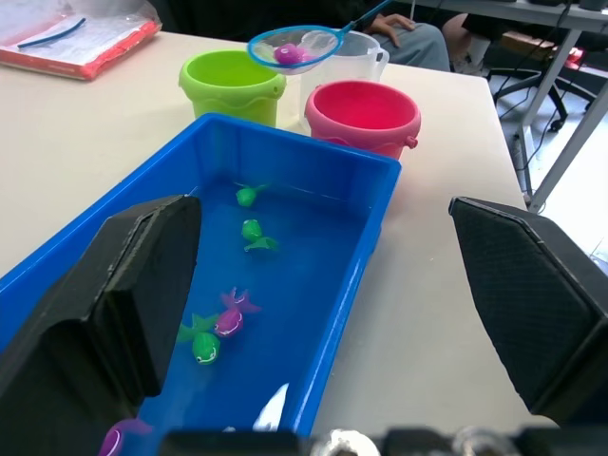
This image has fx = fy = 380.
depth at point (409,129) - 33.2 centimetres
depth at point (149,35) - 67.2 centimetres
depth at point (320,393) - 18.0 centimetres
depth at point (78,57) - 59.9 centimetres
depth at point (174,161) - 30.6 centimetres
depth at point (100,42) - 64.4 centimetres
